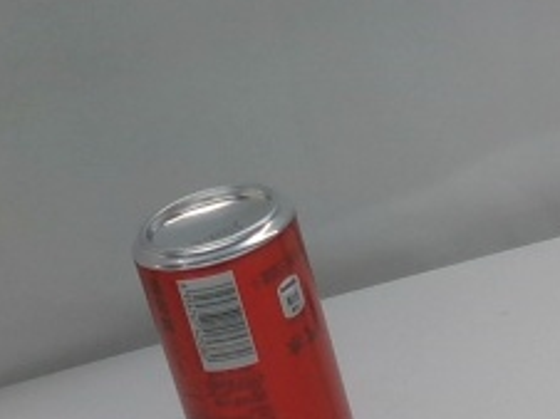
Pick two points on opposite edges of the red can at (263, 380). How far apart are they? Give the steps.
Physical span ≈ 5.1 cm
Edge pixels: (181, 404), (334, 361)
Span in the image = √((334 - 181)² + (404 - 361)²) = 159 px
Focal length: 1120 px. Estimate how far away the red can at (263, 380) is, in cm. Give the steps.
Depth = focal length · physical span / span in the image = 1120 · 5.1 / 159 = 35.9 cm
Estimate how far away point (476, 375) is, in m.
0.49
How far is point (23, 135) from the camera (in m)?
0.59
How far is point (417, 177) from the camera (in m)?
0.62
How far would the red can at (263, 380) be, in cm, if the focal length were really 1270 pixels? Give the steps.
Depth = focal length · physical span / span in the image = 1270 · 5.1 / 159 = 40.7 cm
